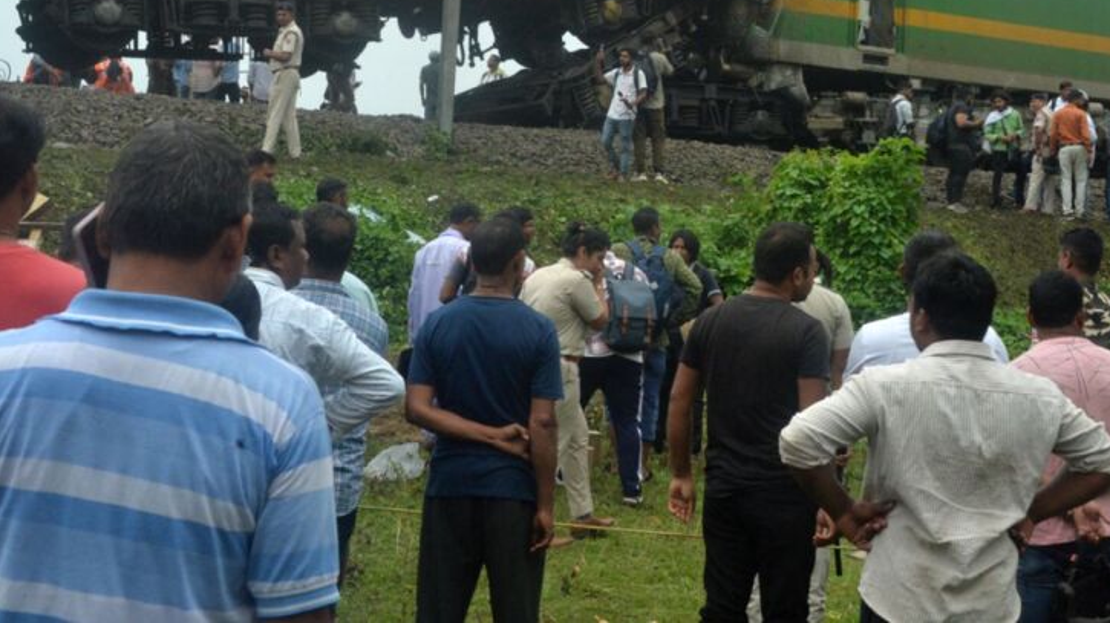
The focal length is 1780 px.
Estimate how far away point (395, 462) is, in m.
9.172
